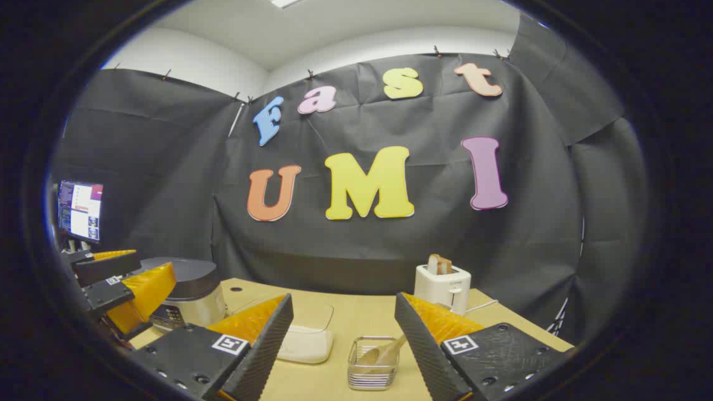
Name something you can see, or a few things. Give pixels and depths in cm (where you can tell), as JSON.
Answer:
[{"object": "cooker", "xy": [190, 294], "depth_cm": 26.4}, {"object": "holder", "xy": [372, 363]}, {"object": "toaster", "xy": [443, 284], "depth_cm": 45.6}]

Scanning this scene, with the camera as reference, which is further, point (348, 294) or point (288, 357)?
point (348, 294)

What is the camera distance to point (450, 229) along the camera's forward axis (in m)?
0.664

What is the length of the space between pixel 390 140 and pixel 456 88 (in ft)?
1.578

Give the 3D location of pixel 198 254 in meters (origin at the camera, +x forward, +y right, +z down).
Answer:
(0.911, -0.934, 0.338)

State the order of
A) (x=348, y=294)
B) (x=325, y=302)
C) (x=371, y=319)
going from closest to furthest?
(x=371, y=319)
(x=325, y=302)
(x=348, y=294)

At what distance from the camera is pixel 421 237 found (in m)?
0.689

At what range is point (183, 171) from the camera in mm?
903

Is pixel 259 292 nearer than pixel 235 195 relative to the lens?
Yes

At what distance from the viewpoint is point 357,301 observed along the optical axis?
26.84 inches

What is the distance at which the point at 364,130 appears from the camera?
87.7cm

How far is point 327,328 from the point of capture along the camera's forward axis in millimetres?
455

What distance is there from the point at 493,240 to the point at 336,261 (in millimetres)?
613

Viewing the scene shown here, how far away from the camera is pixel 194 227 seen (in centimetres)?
92.6

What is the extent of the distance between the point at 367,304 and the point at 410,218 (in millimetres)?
383

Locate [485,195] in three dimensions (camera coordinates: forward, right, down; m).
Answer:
(0.626, 0.456, -0.032)

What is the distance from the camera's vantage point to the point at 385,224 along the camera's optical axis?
74.0cm

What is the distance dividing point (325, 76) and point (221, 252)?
1402mm
